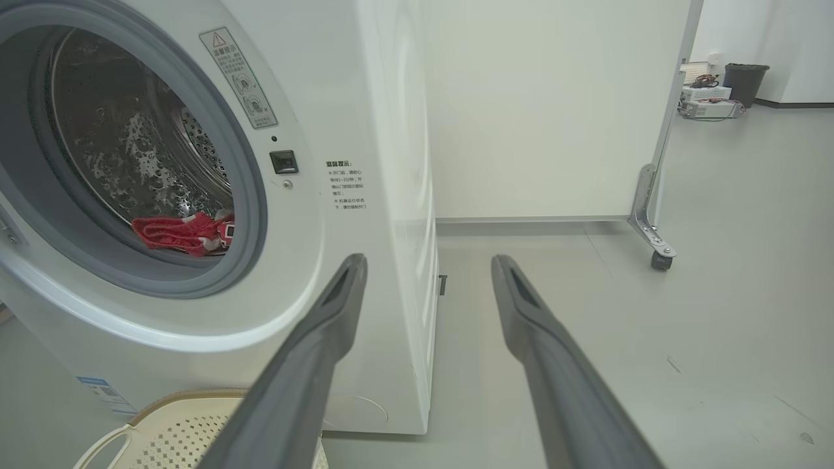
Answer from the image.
Do you know how wide the dark bin at pixel (743,81) is?
Answer: 21.6 cm wide.
As seen in the photo, which lies farther from the camera: the metal caster leg at pixel (655,241) or the cream basket at pixel (163,430)?
Answer: That would be the metal caster leg.
Find the depth of the dark bin at pixel (743,81).
Answer: About 191.5 cm from the camera.
the depth at the white washing machine at pixel (365,129)?
Answer: The white washing machine at pixel (365,129) sits about 24.9 cm away.
